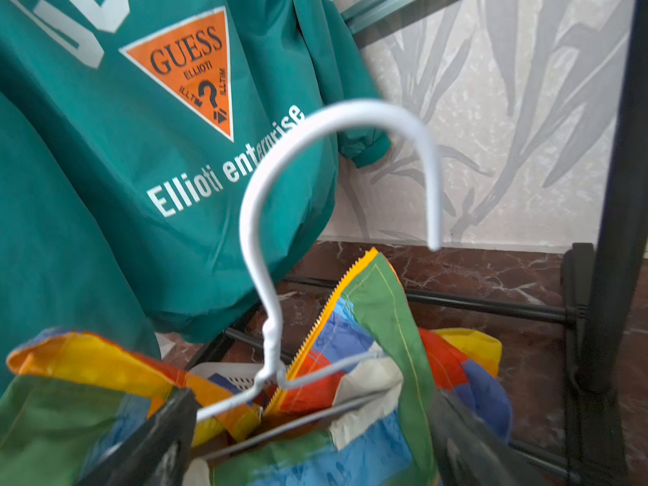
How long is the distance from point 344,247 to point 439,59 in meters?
0.389

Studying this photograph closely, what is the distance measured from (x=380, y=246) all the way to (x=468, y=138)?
0.260 metres

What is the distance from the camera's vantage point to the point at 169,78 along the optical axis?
0.235m

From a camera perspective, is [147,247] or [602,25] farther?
[602,25]

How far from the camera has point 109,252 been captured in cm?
22.0

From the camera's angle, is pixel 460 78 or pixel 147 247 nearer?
pixel 147 247

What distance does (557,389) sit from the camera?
0.314 m

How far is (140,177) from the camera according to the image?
0.213 meters

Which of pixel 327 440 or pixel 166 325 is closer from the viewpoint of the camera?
pixel 327 440

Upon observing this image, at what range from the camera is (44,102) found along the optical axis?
18.5cm

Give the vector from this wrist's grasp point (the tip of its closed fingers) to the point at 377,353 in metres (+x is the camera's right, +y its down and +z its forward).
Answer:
(0.038, 0.014, 0.081)

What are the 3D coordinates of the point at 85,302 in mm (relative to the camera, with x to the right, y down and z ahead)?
(-182, 42, 198)

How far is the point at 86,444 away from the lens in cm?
11.9

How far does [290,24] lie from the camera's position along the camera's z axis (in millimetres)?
309

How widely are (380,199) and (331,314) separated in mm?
442

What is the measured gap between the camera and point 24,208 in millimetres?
172

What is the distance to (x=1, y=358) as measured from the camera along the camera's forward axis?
0.167m

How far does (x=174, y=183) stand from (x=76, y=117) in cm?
7.5

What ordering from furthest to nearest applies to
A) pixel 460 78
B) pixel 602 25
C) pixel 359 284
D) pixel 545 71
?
pixel 460 78 → pixel 545 71 → pixel 602 25 → pixel 359 284

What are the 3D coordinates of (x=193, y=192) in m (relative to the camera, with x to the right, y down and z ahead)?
(-0.117, -0.042, 0.237)

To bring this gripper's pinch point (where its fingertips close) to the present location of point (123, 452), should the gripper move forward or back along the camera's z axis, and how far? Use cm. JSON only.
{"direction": "back", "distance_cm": 3.2}

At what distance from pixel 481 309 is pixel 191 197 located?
0.389m

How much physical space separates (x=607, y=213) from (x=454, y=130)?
299 millimetres

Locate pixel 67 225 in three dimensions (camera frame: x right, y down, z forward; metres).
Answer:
(-0.190, -0.012, 0.191)

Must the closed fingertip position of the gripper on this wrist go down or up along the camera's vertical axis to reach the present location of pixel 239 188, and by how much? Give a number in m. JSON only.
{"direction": "up", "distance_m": 0.103}

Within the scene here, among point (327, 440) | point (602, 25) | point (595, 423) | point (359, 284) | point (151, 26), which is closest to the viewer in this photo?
point (327, 440)

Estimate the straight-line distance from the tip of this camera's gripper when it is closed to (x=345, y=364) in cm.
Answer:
8.4
